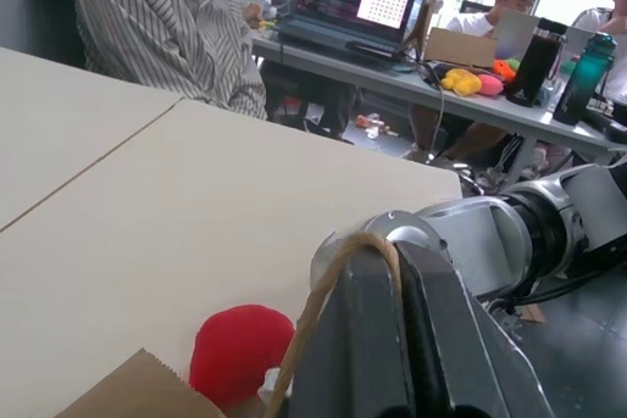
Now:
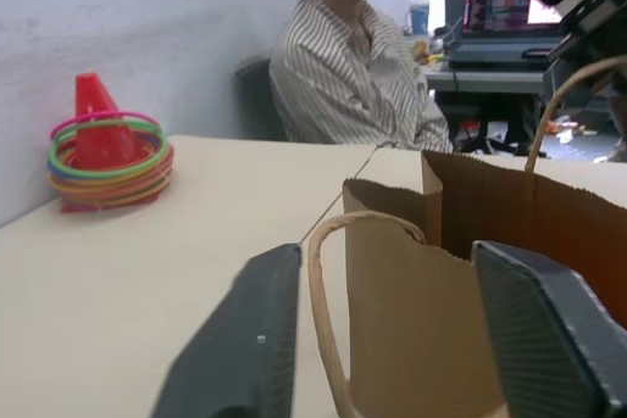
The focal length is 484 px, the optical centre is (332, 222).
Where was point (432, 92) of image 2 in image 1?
[259, 59]
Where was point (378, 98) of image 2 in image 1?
[200, 49]
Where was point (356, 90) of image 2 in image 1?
[175, 34]
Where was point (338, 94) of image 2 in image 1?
[154, 32]
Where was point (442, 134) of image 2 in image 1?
[258, 101]
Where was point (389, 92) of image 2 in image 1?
[214, 46]
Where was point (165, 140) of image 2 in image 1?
out of view
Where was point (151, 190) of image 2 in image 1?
out of view
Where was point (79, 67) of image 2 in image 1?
out of view
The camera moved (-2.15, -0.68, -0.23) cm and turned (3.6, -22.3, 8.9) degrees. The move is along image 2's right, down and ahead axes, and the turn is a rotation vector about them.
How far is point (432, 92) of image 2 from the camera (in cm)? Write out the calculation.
Same point in image 1: (259, 59)
Lens distortion: small
Without the rotation = (259, 59) rotated by (-3.6, 22.3, -8.9) degrees = (427, 90)
Parallax in x = 427 - 432 = -5 px, too small to triangulate
Depth by eye ≈ 117.7 cm
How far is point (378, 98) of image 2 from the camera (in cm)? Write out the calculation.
Same point in image 1: (200, 49)
Lens distortion: small
Without the rotation = (200, 49) rotated by (-3.6, 22.3, -8.9) degrees = (370, 95)
Parallax in x = 370 - 378 = -8 px, too small to triangulate
Depth by eye ≈ 98.6 cm
